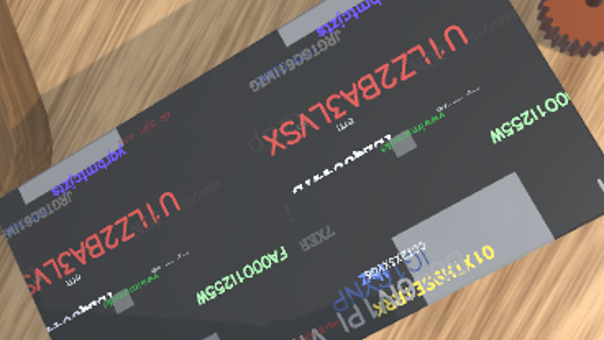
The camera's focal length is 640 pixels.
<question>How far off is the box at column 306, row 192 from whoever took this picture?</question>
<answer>18.5 centimeters.</answer>
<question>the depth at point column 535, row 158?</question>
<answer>17.2 centimeters.</answer>
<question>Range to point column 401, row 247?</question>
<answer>17.8 centimeters.</answer>
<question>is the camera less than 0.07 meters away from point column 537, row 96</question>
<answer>No.</answer>
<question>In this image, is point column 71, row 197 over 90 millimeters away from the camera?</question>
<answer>Yes.</answer>
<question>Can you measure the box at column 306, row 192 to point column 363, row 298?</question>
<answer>3.4 centimeters.</answer>
